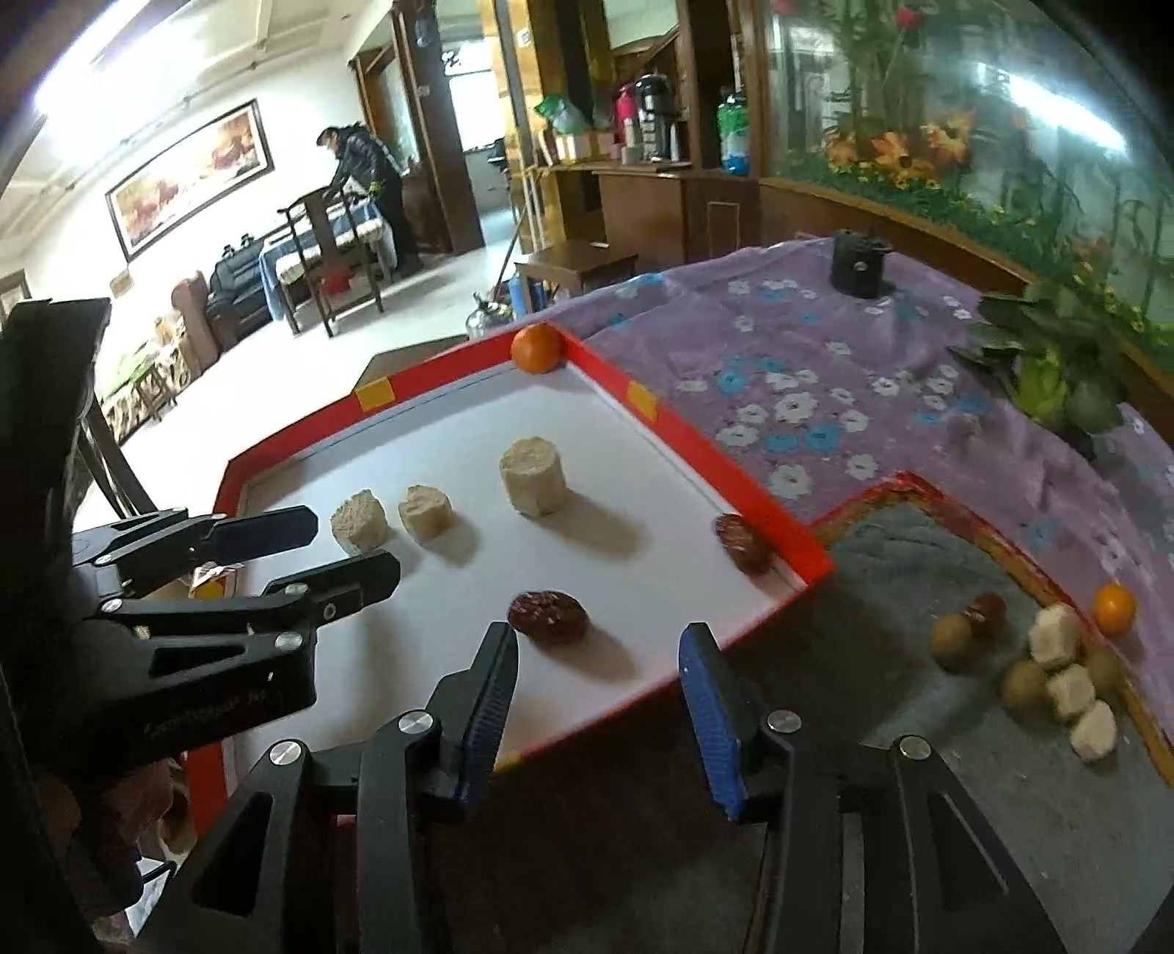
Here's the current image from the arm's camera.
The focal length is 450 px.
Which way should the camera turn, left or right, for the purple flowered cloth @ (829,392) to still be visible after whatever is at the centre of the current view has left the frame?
Right.
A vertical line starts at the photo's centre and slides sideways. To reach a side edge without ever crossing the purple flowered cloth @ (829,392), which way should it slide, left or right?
Left.
